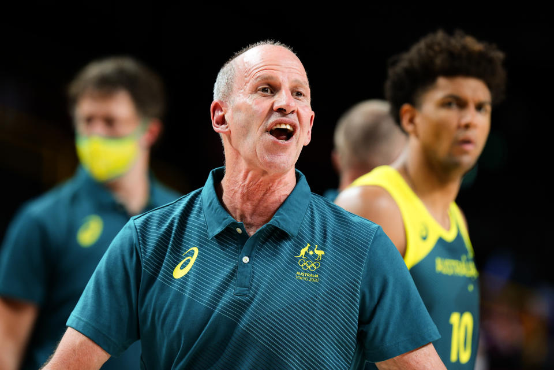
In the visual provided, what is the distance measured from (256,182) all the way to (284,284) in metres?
0.47

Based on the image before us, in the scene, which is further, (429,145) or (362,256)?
(429,145)

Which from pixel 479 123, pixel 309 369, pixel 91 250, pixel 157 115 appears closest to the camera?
pixel 309 369

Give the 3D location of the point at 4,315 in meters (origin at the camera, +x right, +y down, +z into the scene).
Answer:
(-1.48, 0.71, 6.86)

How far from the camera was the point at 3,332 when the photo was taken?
22.0ft

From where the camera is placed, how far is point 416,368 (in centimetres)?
362

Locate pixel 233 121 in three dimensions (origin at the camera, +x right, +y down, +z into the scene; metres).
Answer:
(-0.14, -0.21, 4.08)

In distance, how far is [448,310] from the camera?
17.3 feet

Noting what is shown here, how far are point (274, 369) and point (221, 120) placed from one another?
1029 millimetres

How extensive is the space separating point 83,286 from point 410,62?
2.15 m

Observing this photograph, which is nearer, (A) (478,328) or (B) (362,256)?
(B) (362,256)

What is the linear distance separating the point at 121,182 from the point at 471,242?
20416 millimetres

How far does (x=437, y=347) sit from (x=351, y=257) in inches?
59.0

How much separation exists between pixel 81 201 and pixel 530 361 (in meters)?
11.3

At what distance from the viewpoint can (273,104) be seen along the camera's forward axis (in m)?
3.92

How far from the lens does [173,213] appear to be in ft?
13.5

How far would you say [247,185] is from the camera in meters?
4.09

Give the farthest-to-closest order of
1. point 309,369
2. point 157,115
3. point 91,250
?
1. point 157,115
2. point 91,250
3. point 309,369

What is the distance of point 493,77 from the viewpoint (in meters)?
6.03

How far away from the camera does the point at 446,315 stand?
17.2 feet

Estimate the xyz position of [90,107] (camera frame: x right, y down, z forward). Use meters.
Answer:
(-1.14, -0.48, 7.75)

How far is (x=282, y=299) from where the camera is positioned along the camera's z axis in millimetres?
3676

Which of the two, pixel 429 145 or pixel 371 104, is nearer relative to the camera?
pixel 429 145
